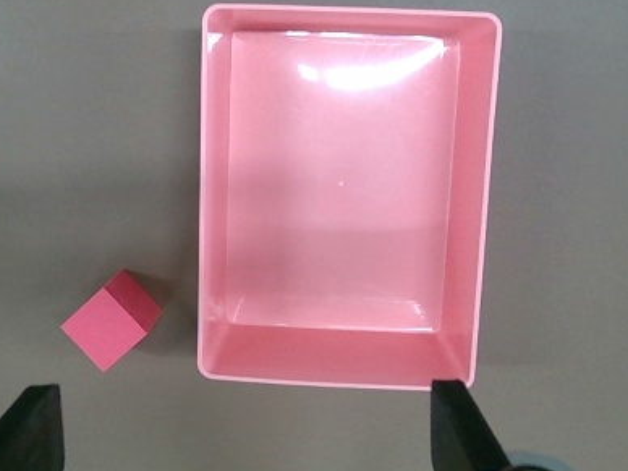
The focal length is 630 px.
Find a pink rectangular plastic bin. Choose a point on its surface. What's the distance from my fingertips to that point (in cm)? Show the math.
Where the fingertips would meet: pixel (247, 392), depth ≈ 16.4 cm
Pink rectangular plastic bin: pixel (347, 117), depth ≈ 60.5 cm
Ahead = object depth − fingertip depth = 60.5 − 16.4 = 44.1 cm
Right of the fingertips ≈ 6.7 cm
Down from the fingertips ≈ -10.5 cm
Straight-line distance = √(ahead² + right² + down²) = √(44.1² + 6.7² + (-10.5)²) = 45.8 cm
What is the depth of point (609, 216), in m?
0.606
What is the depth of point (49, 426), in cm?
14.2
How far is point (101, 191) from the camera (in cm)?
63.1
